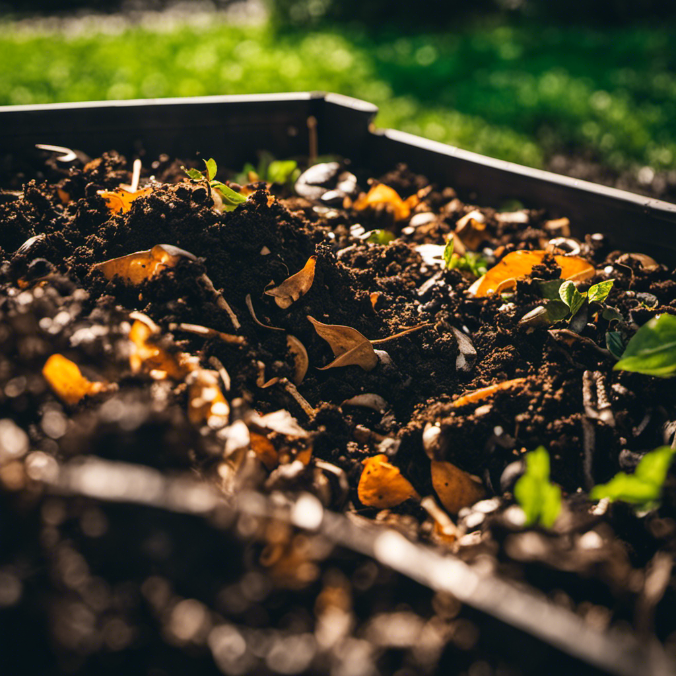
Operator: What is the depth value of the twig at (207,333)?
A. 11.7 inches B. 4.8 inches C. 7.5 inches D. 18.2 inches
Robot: D.
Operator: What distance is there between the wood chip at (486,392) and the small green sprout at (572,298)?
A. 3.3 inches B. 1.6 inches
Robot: A.
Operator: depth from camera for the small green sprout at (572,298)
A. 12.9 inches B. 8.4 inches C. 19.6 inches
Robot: C.
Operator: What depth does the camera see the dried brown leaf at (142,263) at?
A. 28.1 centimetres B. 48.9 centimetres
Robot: B.
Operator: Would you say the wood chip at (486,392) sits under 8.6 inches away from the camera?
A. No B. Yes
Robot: A.
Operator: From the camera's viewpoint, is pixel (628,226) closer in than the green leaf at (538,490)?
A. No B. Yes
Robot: A.
